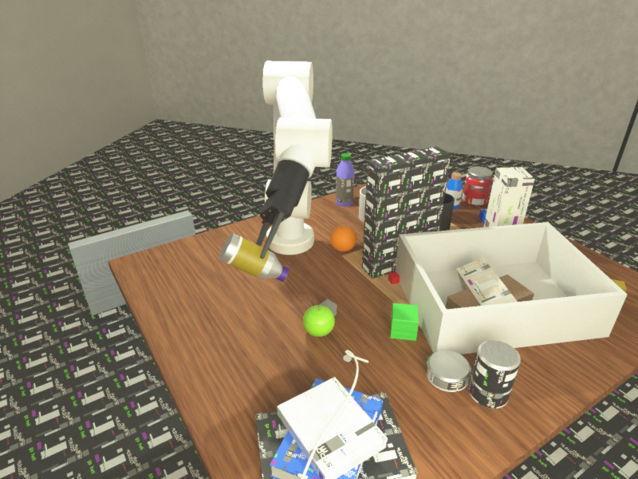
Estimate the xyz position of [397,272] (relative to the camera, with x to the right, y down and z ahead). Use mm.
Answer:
(203, 85, 1236)

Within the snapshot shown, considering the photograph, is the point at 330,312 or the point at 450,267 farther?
the point at 450,267

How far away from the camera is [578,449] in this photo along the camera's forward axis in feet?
5.59

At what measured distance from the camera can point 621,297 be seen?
1.00 meters

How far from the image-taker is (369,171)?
44.07 inches

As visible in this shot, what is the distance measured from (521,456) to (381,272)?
54.2cm

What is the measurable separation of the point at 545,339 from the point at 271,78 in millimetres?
864

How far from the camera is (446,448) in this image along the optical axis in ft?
2.73

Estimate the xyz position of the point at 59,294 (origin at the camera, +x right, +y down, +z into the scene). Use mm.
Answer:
(-1323, 278, 2445)

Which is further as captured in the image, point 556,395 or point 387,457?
point 556,395

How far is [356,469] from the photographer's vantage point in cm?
74.6

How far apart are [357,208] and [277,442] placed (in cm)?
88.5

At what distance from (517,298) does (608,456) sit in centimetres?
104.1

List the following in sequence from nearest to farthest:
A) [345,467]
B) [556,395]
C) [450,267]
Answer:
[345,467], [556,395], [450,267]

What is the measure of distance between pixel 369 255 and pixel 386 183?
0.21 metres

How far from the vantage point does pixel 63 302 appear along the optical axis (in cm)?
238.6

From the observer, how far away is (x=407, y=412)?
0.89m

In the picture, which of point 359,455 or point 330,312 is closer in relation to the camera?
point 359,455

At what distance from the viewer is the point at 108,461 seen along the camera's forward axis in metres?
1.67

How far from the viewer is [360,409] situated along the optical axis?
0.81m

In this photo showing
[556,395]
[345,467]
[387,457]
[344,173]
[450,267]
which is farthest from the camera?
[344,173]

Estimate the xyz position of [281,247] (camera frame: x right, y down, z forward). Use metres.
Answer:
(-0.102, 0.021, 1.318)

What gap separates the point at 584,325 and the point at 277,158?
750 millimetres
